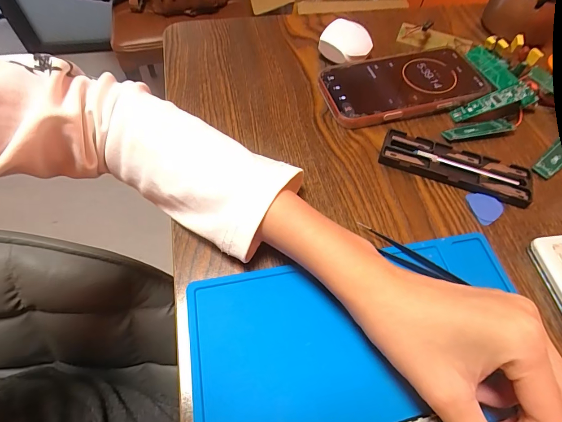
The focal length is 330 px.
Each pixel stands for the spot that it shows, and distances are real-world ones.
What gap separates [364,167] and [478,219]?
4.01 inches

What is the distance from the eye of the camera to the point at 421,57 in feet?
1.177

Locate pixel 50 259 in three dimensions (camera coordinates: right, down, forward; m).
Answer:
(-0.279, 0.059, 0.402)

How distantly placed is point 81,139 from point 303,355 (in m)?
0.206

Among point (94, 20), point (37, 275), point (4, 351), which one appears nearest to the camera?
point (37, 275)

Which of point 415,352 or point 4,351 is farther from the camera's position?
point 4,351

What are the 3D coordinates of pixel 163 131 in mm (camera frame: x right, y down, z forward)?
(-85, -57, 240)

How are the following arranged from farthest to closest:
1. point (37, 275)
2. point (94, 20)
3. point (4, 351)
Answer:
point (94, 20) → point (4, 351) → point (37, 275)

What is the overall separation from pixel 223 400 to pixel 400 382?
107 mm

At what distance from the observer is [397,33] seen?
1.338 feet

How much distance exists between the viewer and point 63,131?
21.5 centimetres

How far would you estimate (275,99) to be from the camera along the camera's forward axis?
0.336 metres

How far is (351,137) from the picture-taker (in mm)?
313

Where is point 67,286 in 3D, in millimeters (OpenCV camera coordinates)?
(-264, 93, 409)

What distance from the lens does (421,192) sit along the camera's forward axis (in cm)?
28.4

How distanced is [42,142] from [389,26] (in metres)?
0.396

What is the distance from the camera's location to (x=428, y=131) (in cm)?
32.5

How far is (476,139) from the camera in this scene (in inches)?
12.48

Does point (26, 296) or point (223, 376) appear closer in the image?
point (223, 376)

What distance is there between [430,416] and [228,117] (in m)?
0.282

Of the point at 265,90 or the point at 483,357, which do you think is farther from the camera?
the point at 265,90

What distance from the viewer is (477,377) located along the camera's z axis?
160 millimetres

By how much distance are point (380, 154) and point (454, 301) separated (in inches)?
6.31
